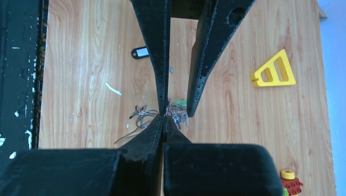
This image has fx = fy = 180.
The separation between the fingertips and the black-tagged key located at (141, 51) measures twenty-two centimetres.
